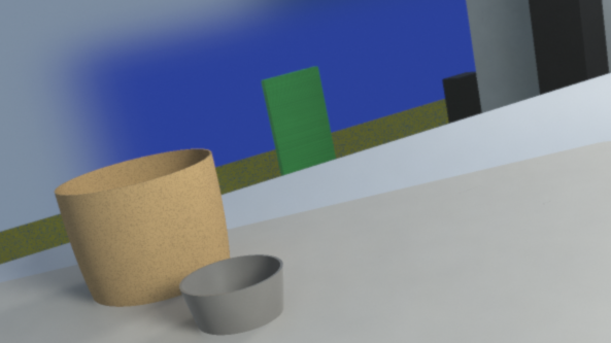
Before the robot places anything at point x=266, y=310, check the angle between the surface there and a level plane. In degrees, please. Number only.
78
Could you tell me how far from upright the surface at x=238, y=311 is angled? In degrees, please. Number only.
11
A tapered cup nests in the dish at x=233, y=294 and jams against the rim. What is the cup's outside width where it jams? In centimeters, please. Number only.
7
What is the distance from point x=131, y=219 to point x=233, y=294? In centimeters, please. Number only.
12
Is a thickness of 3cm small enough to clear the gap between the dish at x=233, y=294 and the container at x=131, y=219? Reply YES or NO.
YES.
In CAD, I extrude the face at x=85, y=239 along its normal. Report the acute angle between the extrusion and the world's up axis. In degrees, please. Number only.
88
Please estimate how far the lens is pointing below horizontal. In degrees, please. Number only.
12
